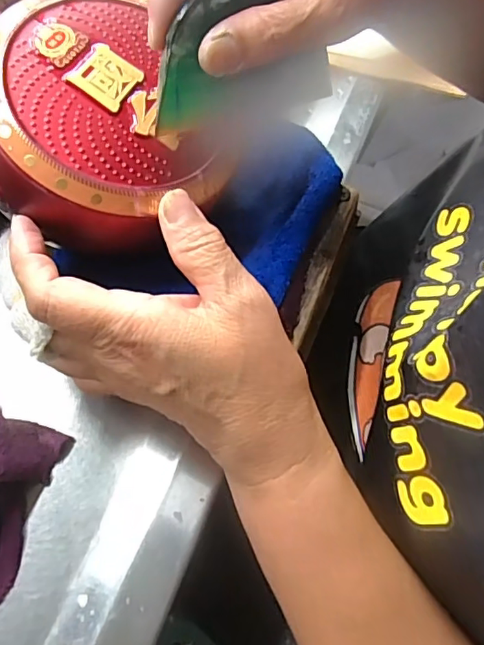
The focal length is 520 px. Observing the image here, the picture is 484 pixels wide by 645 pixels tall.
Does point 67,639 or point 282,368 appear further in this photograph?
point 67,639

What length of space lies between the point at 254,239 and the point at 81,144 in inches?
4.35

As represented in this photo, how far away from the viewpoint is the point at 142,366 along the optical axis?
21.0 cm

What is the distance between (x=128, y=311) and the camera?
0.204m

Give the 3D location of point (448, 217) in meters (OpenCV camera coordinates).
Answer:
(0.104, -0.056, 0.272)

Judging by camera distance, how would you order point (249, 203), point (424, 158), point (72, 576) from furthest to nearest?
point (424, 158), point (249, 203), point (72, 576)

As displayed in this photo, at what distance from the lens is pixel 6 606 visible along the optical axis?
256mm

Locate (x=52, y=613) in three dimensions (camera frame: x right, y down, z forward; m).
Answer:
(-0.087, 0.126, 0.259)

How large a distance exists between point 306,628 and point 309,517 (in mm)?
45

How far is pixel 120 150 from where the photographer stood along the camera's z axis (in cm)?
21.9

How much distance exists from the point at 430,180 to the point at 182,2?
0.609 ft

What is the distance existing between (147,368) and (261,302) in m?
0.052

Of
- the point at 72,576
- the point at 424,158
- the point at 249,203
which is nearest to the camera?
the point at 72,576

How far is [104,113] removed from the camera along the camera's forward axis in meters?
0.218

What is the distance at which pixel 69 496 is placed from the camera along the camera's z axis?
27.5cm

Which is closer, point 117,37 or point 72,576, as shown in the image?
point 117,37

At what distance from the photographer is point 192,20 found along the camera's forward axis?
0.193 m

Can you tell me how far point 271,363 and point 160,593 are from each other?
0.126 meters

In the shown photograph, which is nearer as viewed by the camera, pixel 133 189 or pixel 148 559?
pixel 133 189

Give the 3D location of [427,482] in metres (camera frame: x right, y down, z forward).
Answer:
(0.071, 0.059, 0.232)

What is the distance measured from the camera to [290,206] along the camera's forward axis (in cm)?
29.6

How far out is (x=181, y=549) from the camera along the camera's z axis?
27.1 cm

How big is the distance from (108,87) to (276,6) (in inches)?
3.32
